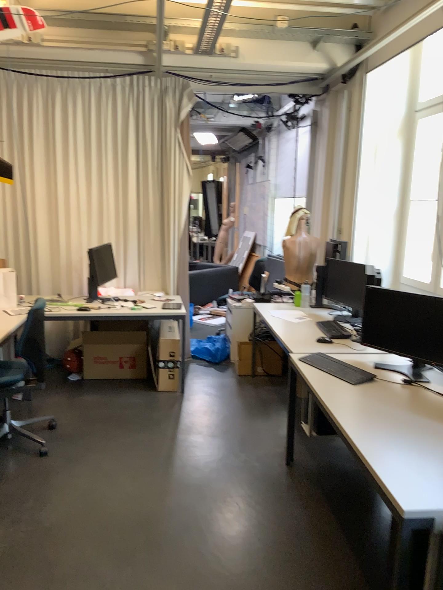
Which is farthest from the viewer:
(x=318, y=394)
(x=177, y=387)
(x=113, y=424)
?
(x=177, y=387)

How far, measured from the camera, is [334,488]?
2902 mm

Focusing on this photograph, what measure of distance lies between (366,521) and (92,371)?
9.23 ft

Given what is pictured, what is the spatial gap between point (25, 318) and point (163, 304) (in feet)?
5.87

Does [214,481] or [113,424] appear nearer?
[214,481]

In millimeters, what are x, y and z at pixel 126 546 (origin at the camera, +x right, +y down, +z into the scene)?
(-452, 1244, 2371)

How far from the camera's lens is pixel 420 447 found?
75.4 inches

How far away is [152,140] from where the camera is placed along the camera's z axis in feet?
16.2

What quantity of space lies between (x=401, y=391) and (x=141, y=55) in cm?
338

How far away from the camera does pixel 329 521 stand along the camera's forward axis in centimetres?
259

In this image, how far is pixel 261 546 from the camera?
2396mm

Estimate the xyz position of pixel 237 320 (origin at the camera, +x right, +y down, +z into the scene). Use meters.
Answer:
(0.17, 0.31, 4.83)

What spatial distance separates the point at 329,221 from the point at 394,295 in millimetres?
2054

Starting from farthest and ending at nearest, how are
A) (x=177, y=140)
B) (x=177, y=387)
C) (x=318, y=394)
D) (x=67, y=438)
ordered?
(x=177, y=140) > (x=177, y=387) > (x=67, y=438) > (x=318, y=394)

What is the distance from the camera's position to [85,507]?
2656 millimetres

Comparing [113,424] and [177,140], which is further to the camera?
[177,140]

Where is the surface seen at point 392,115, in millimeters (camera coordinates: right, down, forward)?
(1576, -1592, 4512)

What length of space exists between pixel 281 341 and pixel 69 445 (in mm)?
1619

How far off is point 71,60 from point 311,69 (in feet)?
6.81

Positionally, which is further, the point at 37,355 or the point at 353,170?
the point at 353,170

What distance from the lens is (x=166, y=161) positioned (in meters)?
4.91

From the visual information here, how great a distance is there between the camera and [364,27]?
170 inches

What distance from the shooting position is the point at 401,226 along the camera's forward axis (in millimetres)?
4629
